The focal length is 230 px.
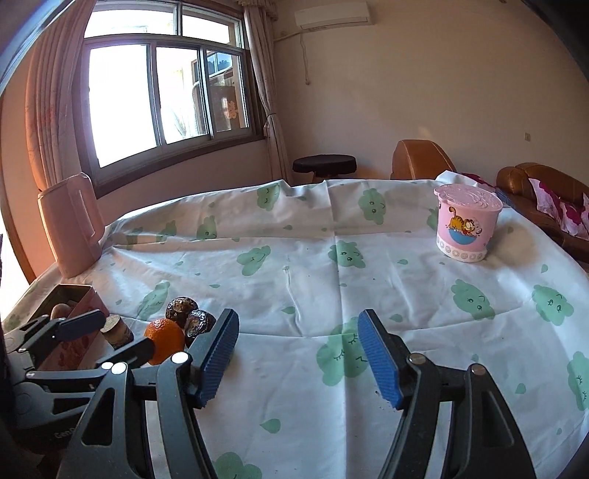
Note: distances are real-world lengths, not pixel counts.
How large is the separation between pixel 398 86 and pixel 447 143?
2.470ft

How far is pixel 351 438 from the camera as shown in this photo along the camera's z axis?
4.18 inches

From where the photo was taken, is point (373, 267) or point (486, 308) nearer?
point (486, 308)

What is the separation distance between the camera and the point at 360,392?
136 mm

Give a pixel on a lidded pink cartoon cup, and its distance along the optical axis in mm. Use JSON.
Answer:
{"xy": [465, 228], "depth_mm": 222}

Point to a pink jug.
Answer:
(70, 224)

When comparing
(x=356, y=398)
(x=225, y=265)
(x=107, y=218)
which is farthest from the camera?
(x=107, y=218)

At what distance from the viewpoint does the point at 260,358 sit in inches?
6.80

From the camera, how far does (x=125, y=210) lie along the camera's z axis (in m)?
1.018

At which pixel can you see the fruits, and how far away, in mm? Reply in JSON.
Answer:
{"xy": [165, 338], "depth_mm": 154}

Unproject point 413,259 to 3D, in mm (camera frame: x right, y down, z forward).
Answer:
(150, 8, 264)

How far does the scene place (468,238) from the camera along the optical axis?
0.225m

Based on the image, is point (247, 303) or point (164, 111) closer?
point (247, 303)

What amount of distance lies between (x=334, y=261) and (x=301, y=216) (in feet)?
0.348

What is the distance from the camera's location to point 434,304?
19.5cm

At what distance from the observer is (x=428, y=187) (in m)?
0.344

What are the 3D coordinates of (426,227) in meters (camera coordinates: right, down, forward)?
(0.208, -0.042, 0.320)

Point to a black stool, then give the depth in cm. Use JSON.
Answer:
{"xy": [324, 164], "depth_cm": 184.4}

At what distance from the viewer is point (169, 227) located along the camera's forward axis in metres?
0.395

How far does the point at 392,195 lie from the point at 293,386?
317 mm

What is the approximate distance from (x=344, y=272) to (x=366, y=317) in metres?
0.152
